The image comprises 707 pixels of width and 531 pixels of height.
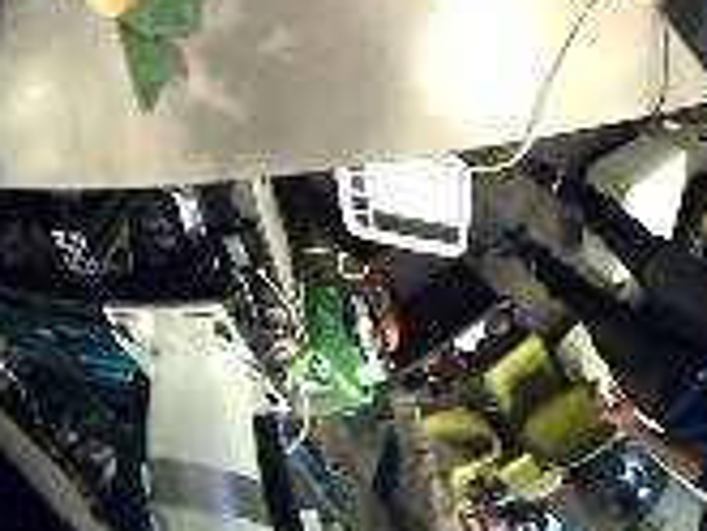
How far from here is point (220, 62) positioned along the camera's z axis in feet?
0.721

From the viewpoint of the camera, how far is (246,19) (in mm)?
199

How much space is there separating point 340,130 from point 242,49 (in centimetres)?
10.6

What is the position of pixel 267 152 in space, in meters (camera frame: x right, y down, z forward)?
(-0.077, -0.090, 0.275)

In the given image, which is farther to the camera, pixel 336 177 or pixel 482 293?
pixel 482 293

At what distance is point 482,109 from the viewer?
0.269 m

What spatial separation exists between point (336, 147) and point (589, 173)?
1.361 metres

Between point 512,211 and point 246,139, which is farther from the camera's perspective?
point 512,211

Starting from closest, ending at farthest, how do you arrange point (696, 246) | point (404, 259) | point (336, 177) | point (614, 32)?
1. point (614, 32)
2. point (336, 177)
3. point (404, 259)
4. point (696, 246)

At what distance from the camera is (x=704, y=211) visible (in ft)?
5.014

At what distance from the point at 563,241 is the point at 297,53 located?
168.9cm

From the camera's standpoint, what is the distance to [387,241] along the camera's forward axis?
101.6 cm

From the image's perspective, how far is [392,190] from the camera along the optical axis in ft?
3.099

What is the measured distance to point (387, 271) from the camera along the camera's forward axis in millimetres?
1346

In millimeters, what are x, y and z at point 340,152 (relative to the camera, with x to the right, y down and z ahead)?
(-14, -98, 283)

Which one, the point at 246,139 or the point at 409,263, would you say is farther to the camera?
the point at 409,263

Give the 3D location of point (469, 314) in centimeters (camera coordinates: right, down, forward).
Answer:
(41.0, 20.3, 122.3)

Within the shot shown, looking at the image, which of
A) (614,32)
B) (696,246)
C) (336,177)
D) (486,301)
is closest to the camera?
(614,32)

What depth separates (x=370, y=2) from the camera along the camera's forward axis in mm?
194

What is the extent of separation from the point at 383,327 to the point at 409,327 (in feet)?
0.460

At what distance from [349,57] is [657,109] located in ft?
1.545

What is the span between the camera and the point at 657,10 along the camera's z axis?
19.3 cm

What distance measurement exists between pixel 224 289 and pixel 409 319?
44.68 inches
